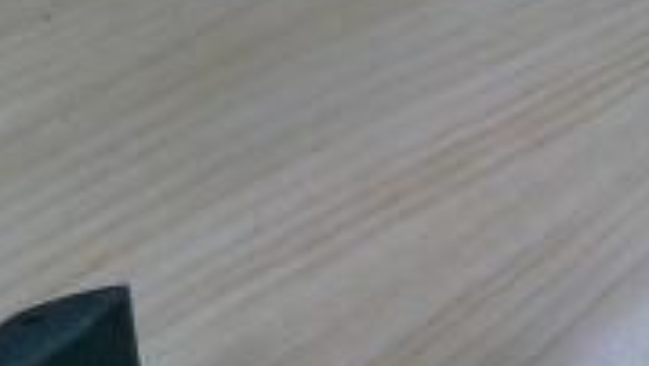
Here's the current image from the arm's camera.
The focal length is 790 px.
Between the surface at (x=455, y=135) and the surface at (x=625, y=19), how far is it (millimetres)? approx. 70 mm
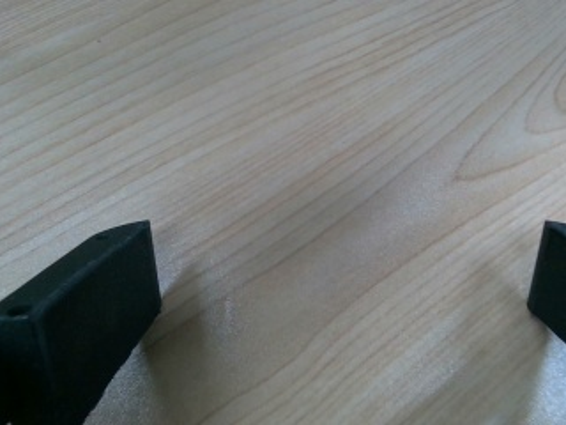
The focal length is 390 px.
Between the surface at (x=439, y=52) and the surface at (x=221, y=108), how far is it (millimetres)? approx. 107 mm
